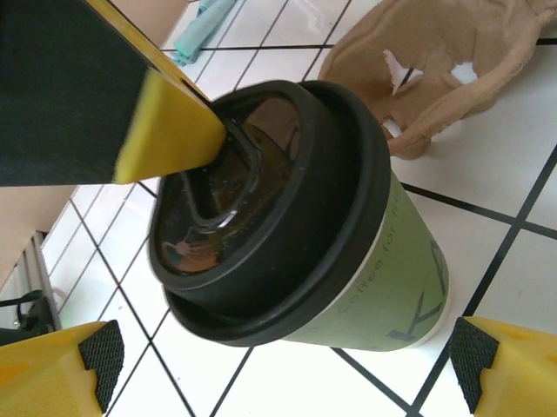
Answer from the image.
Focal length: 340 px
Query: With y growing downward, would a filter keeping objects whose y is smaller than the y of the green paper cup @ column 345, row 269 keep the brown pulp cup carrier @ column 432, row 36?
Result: Yes.
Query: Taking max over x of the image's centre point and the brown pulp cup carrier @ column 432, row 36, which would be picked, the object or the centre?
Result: The object.
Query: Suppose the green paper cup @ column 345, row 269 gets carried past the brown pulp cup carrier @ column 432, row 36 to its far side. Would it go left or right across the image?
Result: Right.
